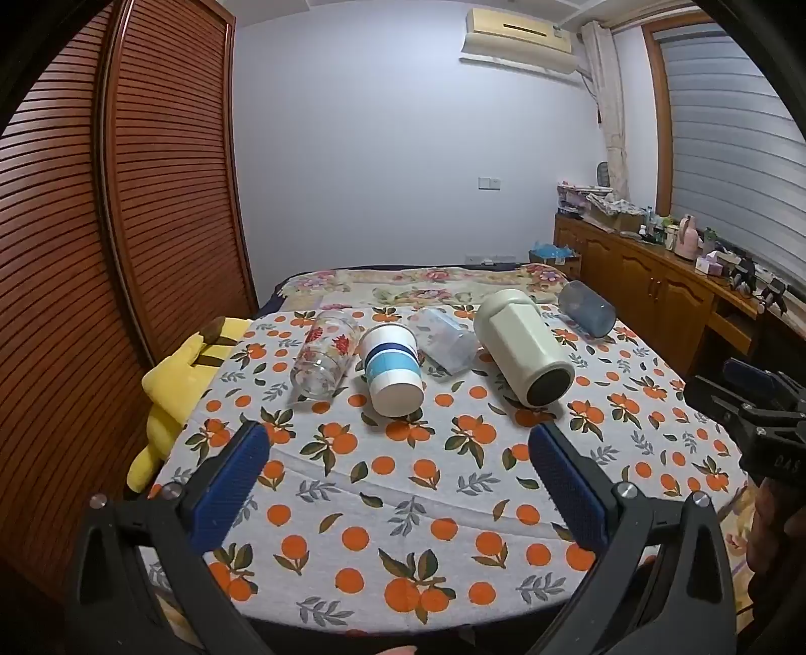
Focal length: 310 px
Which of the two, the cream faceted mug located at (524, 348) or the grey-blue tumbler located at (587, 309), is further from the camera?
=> The grey-blue tumbler, by depth.
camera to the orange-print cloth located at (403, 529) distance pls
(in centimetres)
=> Maybe 21 cm.
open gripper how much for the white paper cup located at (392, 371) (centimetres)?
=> I'd say 6 cm.
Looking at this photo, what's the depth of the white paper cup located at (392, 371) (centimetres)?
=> The white paper cup located at (392, 371) sits about 30 cm away.
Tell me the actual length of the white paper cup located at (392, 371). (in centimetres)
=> Around 10 cm, longest side.
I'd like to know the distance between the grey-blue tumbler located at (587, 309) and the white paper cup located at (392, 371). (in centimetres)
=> Estimated: 35 cm.
